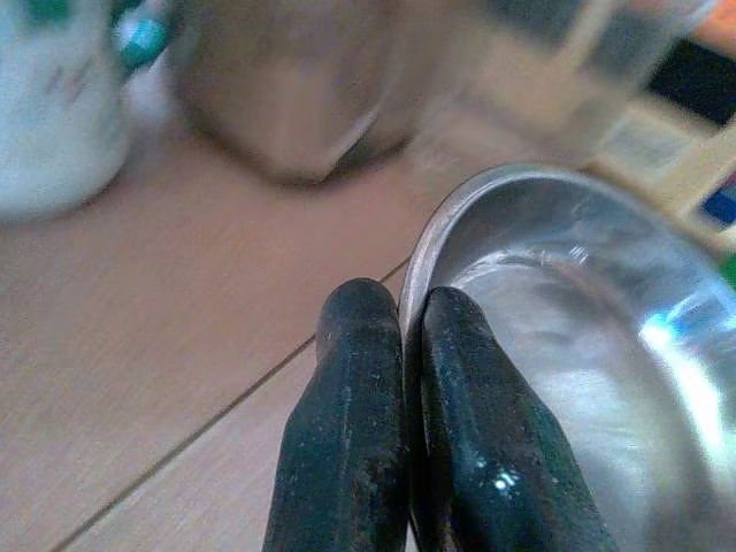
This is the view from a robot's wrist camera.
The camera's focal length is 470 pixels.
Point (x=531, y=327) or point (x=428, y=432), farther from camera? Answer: point (x=531, y=327)
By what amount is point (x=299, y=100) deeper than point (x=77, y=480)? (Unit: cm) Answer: 5.9
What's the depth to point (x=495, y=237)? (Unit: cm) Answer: 15.1
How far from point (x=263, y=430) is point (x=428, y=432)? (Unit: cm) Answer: 9.2
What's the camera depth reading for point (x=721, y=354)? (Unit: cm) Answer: 16.0
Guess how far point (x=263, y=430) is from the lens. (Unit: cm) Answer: 14.6
